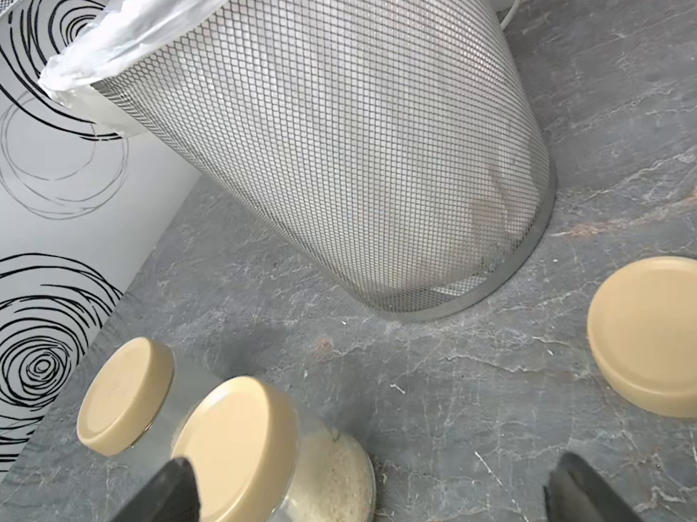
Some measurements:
Q: Which would the camera see as farther away: pixel (380,465) or pixel (640,414)? Answer in JSON.
A: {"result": "pixel (380,465)"}
Q: How far do you reckon pixel (455,345) is from pixel (640,414) in centimeters? Answer in JSON.
A: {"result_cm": 12.7}
Q: Is pixel (114,45) located more distant from the camera compared to pixel (315,136)? Answer in JSON.
A: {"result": false}
